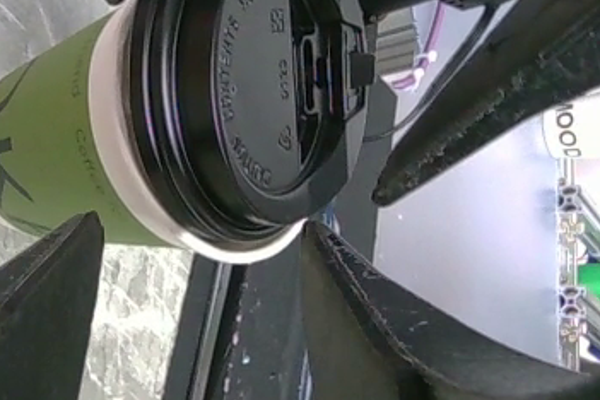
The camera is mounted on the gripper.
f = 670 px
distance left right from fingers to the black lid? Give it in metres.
Right: 0.012 meters
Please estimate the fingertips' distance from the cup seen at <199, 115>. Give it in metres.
0.027 meters
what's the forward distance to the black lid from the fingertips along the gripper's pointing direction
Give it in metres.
0.040 meters
